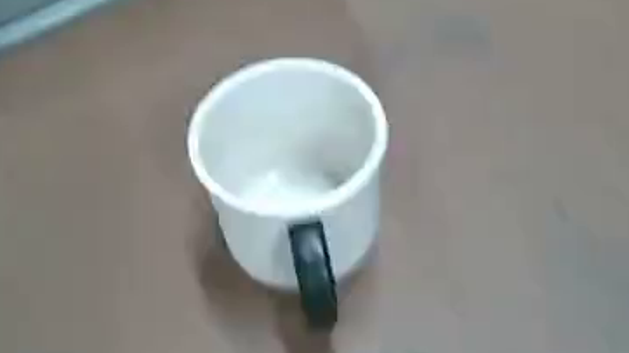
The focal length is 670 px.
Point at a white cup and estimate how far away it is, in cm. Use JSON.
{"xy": [289, 136], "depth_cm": 37.8}
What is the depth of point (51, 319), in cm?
37.2
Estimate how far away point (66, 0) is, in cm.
52.0
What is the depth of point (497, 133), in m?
0.411
